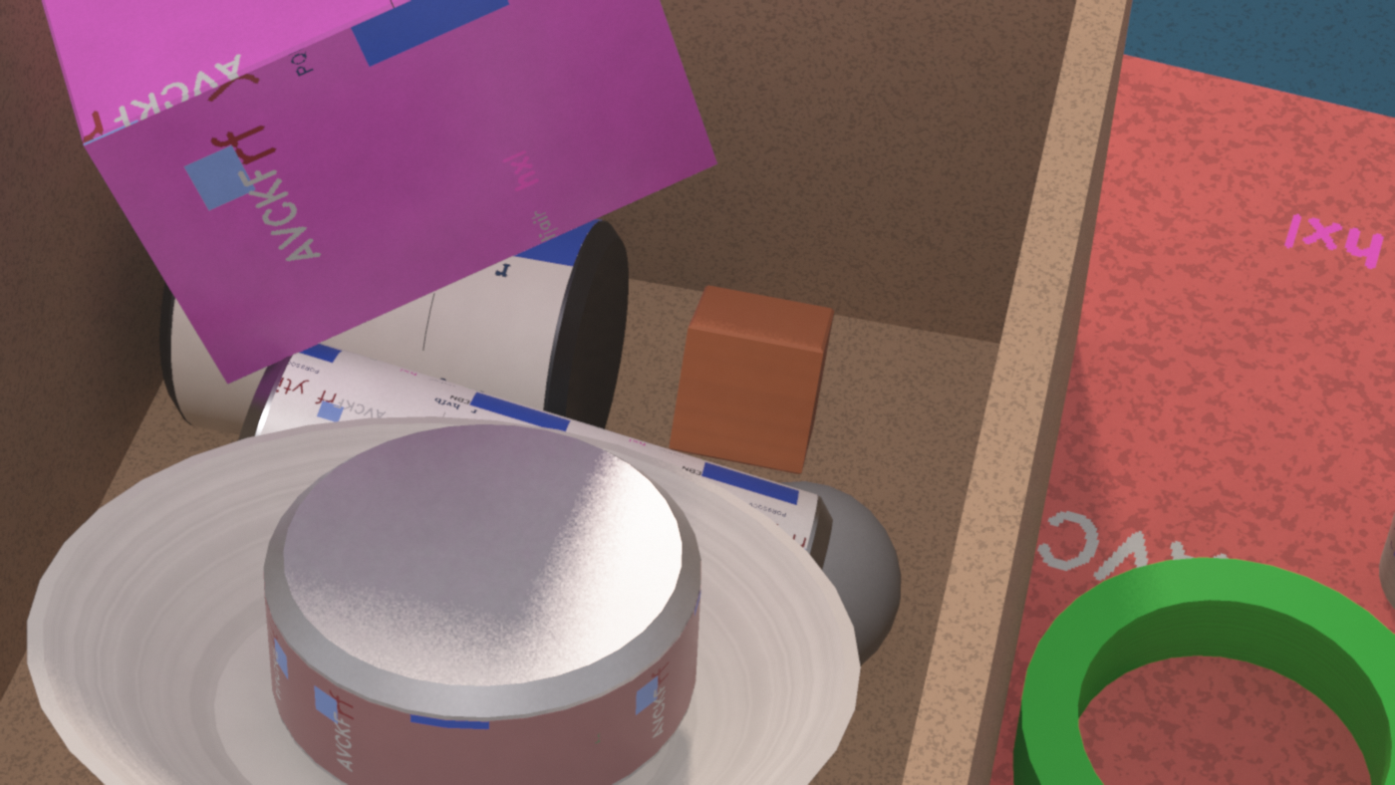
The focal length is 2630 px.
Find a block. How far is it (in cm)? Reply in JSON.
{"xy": [751, 379], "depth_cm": 60.3}
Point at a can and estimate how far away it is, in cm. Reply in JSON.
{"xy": [482, 613], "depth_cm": 49.4}
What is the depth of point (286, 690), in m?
0.503
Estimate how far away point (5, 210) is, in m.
0.620
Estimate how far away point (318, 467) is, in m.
0.577
